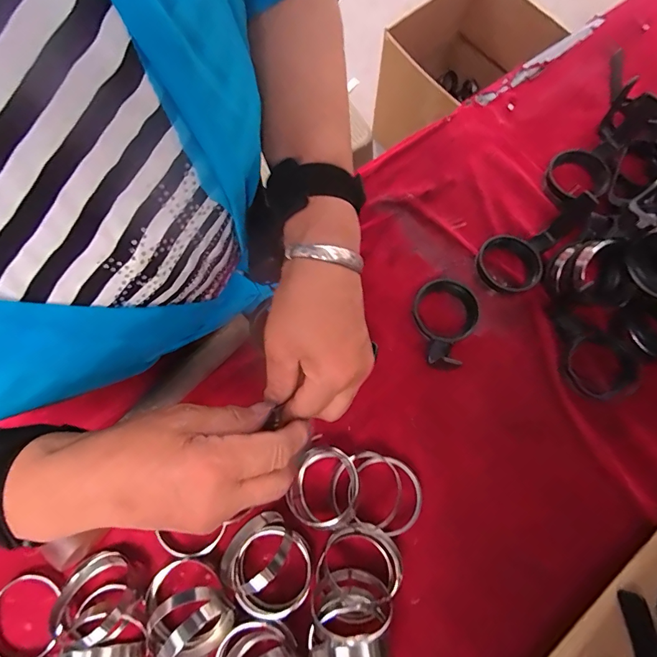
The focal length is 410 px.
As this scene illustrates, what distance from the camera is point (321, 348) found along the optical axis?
0.817 feet

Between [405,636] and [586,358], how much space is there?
33.2 cm

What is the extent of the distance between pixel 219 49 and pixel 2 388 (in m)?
0.196

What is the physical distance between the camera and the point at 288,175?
0.266 meters

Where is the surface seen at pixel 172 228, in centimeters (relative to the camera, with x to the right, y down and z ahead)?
(-8.5, -5.5, 22.6)

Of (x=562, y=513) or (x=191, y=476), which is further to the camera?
(x=562, y=513)

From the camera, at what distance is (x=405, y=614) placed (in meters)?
0.387

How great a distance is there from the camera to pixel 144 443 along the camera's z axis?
8.77 inches

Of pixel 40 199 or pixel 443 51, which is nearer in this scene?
pixel 40 199

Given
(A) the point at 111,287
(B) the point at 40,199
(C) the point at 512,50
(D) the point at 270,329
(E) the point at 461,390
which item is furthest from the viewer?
(C) the point at 512,50

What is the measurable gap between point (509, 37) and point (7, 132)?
4.842 feet

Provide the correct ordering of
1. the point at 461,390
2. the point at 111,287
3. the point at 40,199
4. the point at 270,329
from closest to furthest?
1. the point at 40,199
2. the point at 111,287
3. the point at 270,329
4. the point at 461,390

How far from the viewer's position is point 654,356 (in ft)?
1.468

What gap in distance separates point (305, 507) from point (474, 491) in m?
0.174

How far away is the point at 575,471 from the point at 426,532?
16.4cm

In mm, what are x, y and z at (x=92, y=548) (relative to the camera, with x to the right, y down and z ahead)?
(-224, 208, 392)

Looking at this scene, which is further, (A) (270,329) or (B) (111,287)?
(A) (270,329)

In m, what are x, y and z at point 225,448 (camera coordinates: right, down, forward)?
(-0.057, 0.067, 0.229)

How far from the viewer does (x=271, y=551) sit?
0.408 metres

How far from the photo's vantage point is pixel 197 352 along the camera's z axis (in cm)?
44.3

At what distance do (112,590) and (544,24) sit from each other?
1515 mm

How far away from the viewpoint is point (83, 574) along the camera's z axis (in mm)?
386

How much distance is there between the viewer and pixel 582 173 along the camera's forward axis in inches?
20.76
